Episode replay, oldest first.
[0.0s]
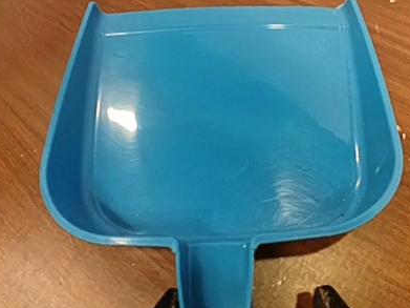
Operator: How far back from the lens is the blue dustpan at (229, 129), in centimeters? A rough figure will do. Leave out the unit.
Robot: 13
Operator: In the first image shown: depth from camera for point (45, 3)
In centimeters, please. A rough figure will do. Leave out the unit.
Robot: 18
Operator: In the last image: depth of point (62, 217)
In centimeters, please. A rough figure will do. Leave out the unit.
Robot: 10
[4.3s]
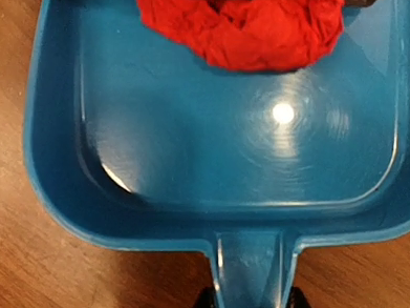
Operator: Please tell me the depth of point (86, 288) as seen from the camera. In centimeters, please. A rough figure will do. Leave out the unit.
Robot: 10
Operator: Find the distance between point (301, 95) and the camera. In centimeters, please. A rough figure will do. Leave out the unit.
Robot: 10
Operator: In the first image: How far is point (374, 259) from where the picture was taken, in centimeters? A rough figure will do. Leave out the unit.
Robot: 11
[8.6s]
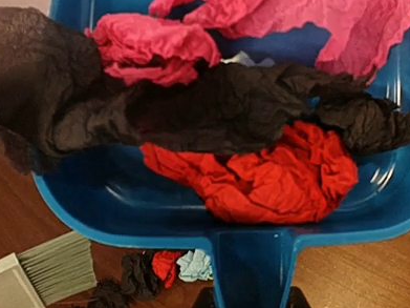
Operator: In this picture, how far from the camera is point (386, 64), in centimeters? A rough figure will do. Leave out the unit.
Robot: 10
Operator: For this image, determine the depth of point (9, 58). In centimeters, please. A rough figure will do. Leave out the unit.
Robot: 8
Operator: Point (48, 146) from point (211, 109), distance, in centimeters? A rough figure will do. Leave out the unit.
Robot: 4
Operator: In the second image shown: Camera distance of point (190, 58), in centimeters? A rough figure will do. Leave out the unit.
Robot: 10
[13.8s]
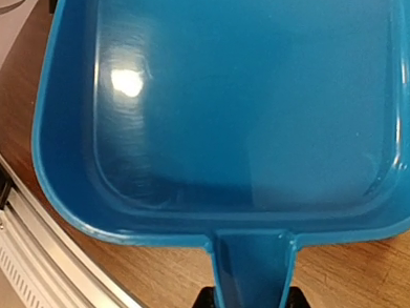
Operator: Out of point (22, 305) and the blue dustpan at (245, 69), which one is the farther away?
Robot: point (22, 305)
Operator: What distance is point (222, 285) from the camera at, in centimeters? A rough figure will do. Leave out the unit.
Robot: 8
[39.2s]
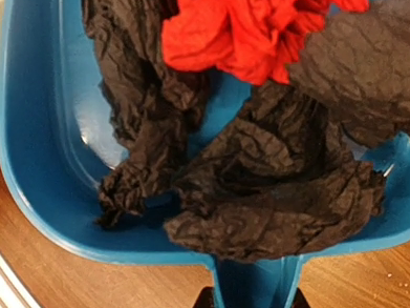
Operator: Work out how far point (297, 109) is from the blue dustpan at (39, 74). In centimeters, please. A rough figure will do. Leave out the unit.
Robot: 6
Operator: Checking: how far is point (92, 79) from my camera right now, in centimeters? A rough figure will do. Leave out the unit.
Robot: 9
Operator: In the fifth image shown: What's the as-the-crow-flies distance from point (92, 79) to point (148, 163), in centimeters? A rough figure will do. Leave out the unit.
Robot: 3
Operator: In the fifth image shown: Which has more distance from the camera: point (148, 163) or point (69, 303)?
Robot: point (69, 303)
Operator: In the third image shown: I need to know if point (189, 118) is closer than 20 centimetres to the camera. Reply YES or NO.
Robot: YES
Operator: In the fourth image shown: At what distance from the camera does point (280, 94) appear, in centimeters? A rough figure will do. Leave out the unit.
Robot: 11
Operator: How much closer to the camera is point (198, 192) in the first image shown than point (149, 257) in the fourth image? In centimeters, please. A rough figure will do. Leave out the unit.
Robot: 20
